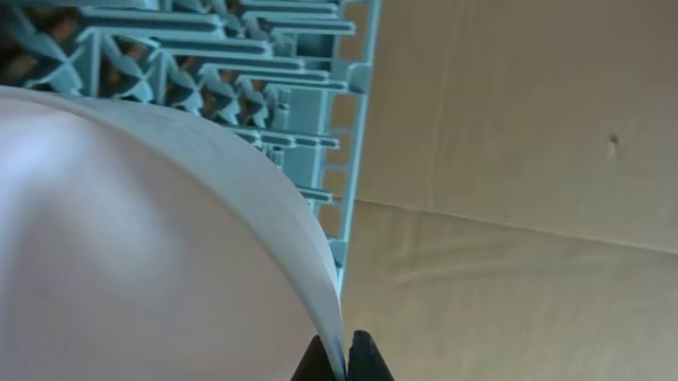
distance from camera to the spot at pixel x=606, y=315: 51.2cm.
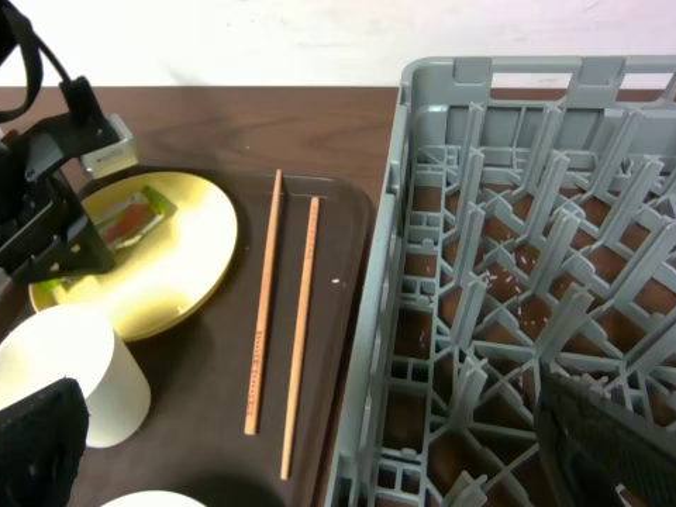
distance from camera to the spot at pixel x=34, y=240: 30.1cm.
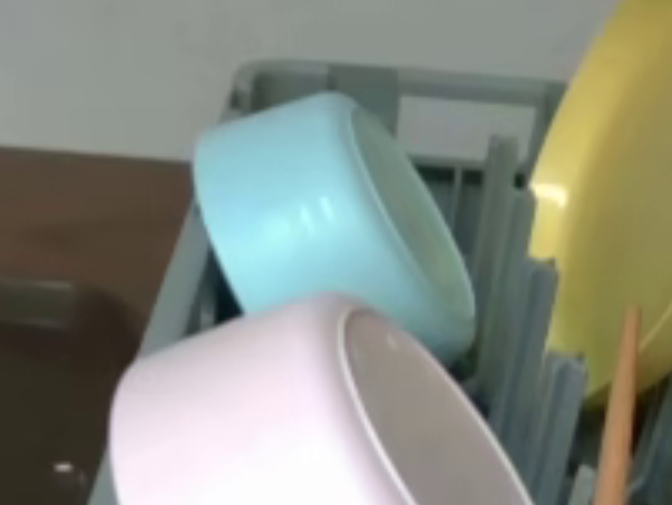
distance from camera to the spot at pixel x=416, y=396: 24.7cm.
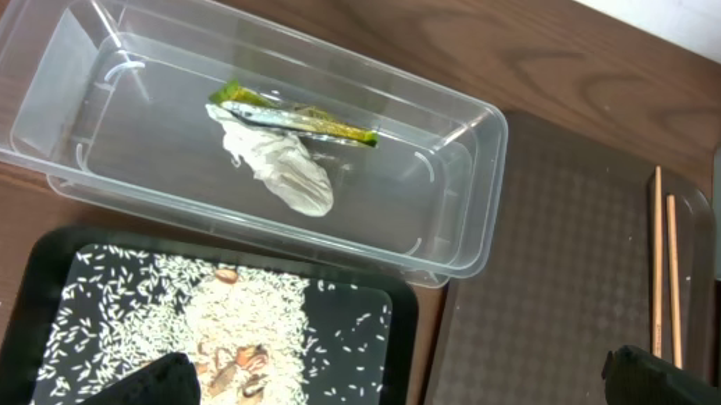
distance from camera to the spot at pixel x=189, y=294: 35.6cm.
